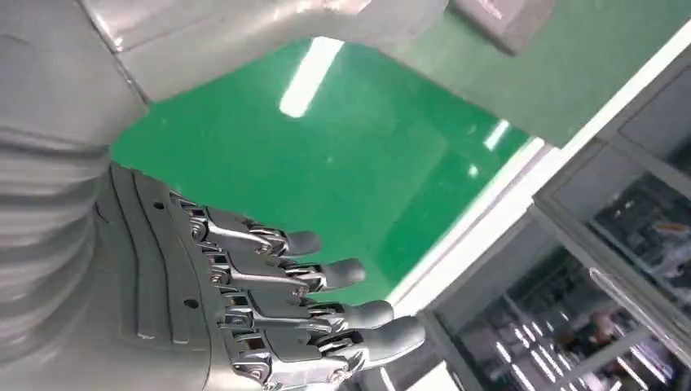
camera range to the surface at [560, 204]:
236.6 cm
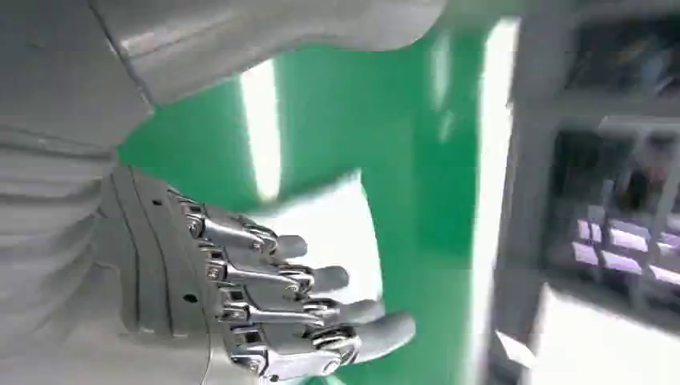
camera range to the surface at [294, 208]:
41.8 cm
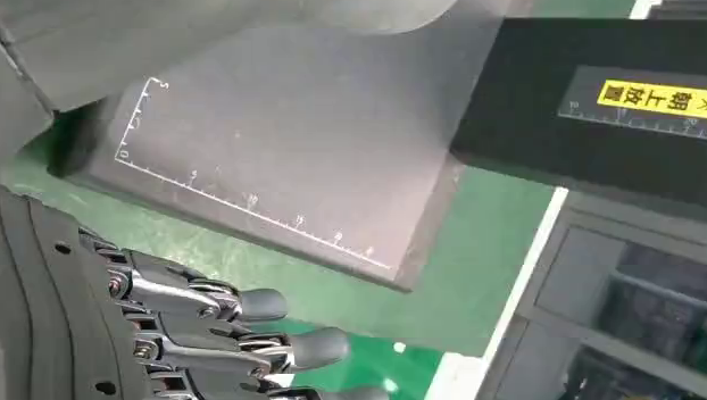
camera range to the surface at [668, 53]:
42.0 cm
